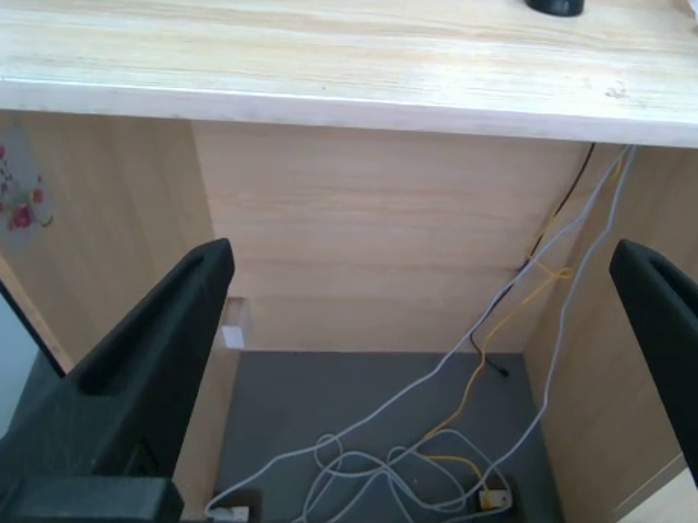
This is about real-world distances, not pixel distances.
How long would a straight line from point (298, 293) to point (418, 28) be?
About 78.9cm.
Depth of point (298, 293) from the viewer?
Around 109.9cm.
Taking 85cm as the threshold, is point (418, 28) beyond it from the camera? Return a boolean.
False
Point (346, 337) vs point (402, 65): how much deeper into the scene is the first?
Depth difference is 88.4cm.
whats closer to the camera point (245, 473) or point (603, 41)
Point (603, 41) sits closer.
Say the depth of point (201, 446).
Maybe 95.9cm.
